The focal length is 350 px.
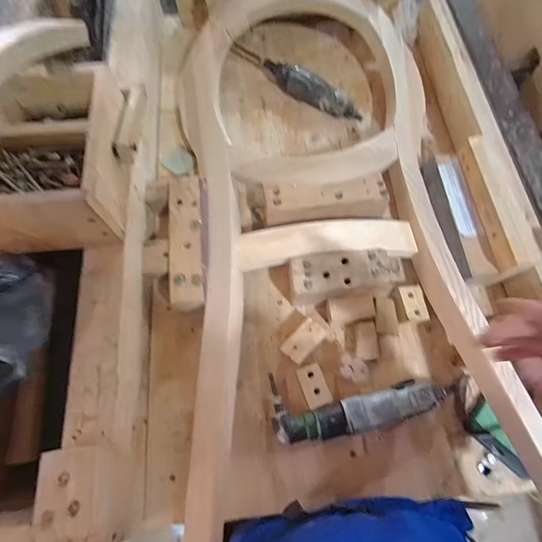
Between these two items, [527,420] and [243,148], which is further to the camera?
[243,148]

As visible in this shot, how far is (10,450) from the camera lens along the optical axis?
1.602 ft

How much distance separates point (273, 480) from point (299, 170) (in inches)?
18.57

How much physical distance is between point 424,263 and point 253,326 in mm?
288

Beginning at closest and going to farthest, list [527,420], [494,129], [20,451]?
[527,420] < [20,451] < [494,129]

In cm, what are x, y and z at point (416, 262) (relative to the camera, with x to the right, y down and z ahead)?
(23.7, -1.4, 56.0)

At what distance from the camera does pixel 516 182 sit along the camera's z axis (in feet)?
1.768

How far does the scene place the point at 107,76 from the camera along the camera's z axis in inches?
18.90

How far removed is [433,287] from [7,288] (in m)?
0.542

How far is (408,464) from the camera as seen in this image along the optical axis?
0.471 metres

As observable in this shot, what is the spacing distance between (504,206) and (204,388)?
0.500 meters

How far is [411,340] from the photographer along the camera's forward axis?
1.746 feet

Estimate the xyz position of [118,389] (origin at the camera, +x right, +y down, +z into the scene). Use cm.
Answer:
(-18.4, 14.3, 41.8)

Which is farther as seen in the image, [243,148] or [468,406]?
[243,148]

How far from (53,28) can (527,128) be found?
73.4 centimetres

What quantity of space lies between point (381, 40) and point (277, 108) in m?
0.236

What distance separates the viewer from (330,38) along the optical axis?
0.775 metres

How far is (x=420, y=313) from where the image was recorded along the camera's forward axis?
0.525m

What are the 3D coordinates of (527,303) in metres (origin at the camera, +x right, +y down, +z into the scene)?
(0.191, 0.025, 0.257)

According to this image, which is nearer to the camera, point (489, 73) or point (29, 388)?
point (29, 388)

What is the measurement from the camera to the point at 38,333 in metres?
0.384

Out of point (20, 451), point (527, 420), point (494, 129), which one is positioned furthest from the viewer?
point (494, 129)

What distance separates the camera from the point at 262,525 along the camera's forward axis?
0.428m
